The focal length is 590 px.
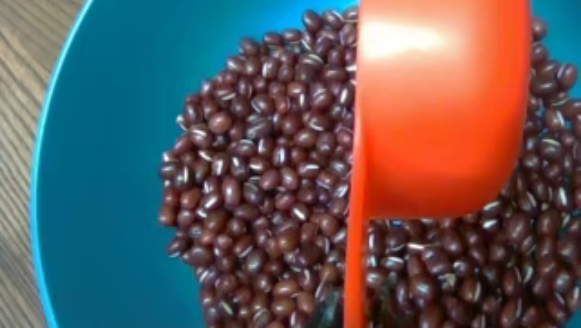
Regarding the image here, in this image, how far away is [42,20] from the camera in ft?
1.09

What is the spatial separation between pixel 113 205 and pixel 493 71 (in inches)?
5.03

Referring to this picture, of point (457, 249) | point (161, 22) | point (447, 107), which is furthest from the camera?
point (161, 22)

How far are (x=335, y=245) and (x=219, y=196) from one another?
0.129ft

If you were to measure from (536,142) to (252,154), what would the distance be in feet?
0.29

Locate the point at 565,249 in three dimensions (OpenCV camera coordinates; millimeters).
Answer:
(74, 23, 152)

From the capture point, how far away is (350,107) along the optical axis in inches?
7.47

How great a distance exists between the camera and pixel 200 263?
19.0 cm

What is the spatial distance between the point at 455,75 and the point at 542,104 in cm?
9.3

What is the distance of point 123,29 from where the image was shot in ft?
0.59

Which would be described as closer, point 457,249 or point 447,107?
point 447,107

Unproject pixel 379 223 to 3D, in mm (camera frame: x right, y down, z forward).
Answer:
(27, 18, 175)

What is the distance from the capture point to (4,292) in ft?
1.01

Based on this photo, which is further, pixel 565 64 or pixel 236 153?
pixel 236 153

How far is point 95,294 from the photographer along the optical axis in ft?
0.55

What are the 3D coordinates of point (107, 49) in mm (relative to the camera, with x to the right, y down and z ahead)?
(-53, -34, 179)

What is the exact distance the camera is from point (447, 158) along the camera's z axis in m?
0.10

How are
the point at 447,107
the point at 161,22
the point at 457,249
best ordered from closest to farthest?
the point at 447,107 < the point at 457,249 < the point at 161,22

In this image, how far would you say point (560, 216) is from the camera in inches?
6.21

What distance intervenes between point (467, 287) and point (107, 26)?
0.13 metres

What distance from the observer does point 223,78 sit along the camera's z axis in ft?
0.67

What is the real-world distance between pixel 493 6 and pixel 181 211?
0.426 feet

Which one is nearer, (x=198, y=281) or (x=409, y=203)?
(x=409, y=203)
